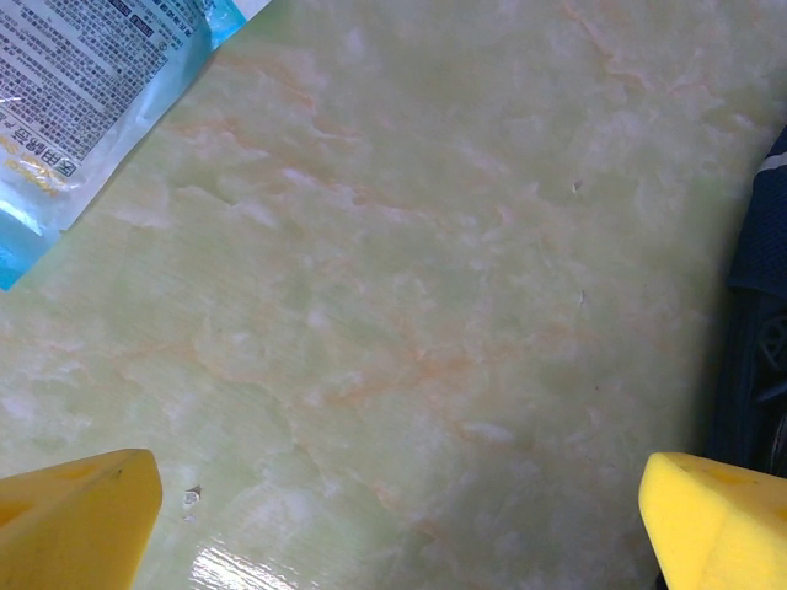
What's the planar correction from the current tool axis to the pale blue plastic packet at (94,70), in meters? 0.120 m left, 0.058 m up
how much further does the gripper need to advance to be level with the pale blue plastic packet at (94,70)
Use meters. About 0.134 m
